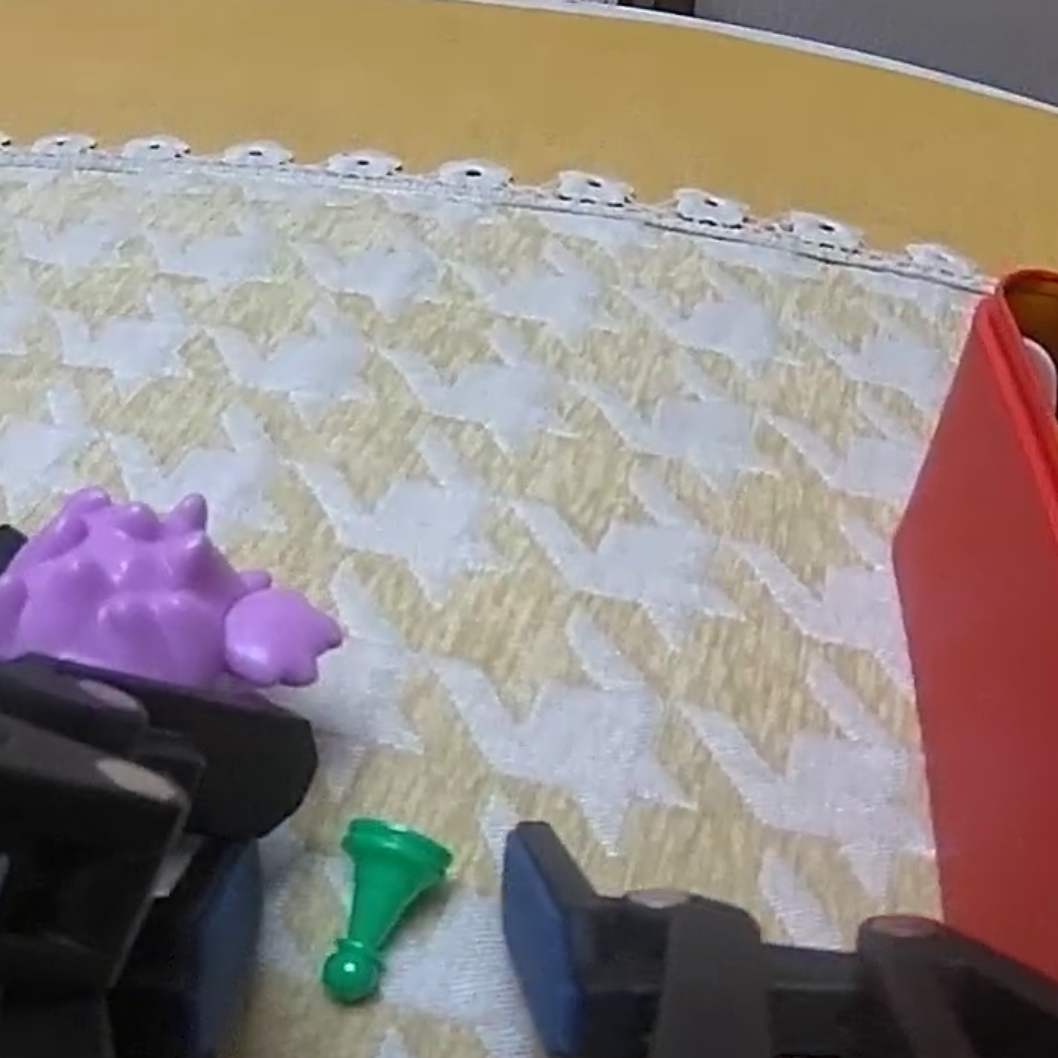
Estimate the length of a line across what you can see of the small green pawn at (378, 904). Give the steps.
True size ≈ 2.8 cm
Edges: (346, 1004), (405, 826)
Size in pixels = √((405 − 346)² + (1004 − 826)²) = 188 px
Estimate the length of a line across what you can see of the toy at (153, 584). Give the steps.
True size ≈ 4.7 cm
Edges: (15, 562), (328, 613)
Size in pixels = √((328 − 15)² + (613 − 562)²) = 317 px
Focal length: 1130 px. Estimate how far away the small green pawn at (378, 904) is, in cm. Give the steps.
Depth = focal length × true size ÷ size in pixels = 1130 × 2.8 ÷ 188 = 16.8 cm
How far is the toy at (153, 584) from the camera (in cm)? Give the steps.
Depth = focal length × true size ÷ size in pixels = 1130 × 4.7 ÷ 317 = 16.8 cm
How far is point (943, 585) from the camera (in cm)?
18.4
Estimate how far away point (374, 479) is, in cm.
23.3
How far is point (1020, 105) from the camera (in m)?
0.39
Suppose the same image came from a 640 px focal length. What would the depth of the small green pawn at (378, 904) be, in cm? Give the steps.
Depth = focal length × true size ÷ size in pixels = 640 × 2.8 ÷ 188 = 9.5 cm
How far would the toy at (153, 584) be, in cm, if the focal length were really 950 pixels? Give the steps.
Depth = focal length × true size ÷ size in pixels = 950 × 4.7 ÷ 317 = 14.1 cm
